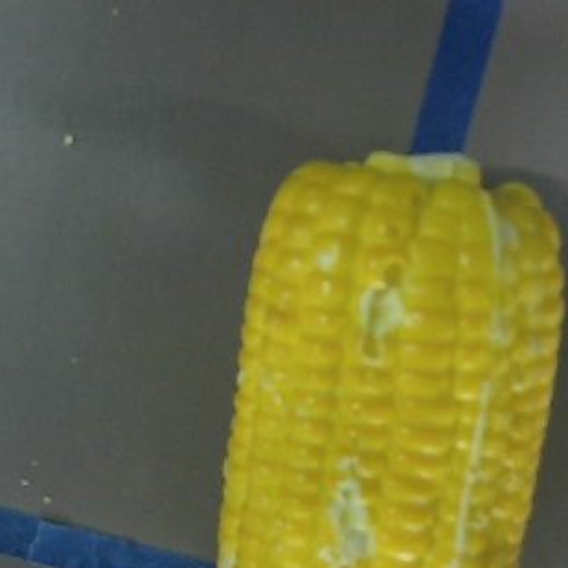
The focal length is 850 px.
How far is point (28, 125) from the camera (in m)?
0.17
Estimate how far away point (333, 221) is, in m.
0.12
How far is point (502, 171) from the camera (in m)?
0.16
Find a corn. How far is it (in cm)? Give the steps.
Position in the image: (399, 460)
Endpoints: (232, 432), (537, 472)
Size in the image = √((537 − 232)² + (472 − 432)²) = 308 px
Physical size ≈ 4.8 cm
Depth = focal length × physical size / size in the image = 850 × 4.8 / 308 = 13.2 cm
